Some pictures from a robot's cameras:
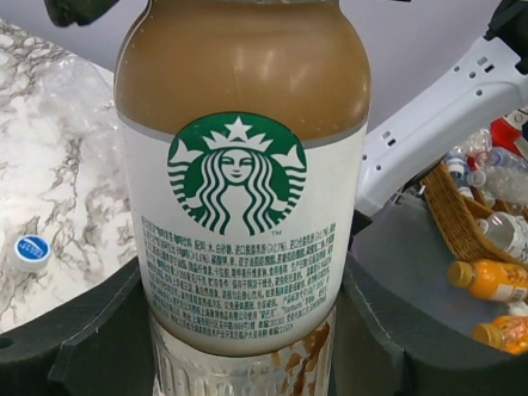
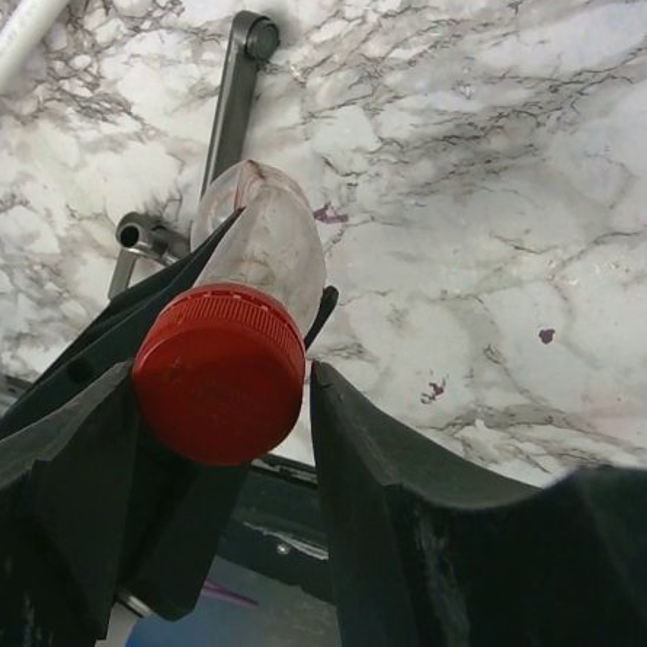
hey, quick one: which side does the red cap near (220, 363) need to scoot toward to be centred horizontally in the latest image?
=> right
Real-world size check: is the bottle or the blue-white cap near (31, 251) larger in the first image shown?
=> the bottle
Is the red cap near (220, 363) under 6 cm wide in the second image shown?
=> yes
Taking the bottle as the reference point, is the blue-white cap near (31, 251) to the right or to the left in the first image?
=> left
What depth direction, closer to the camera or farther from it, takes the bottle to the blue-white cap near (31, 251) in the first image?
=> closer
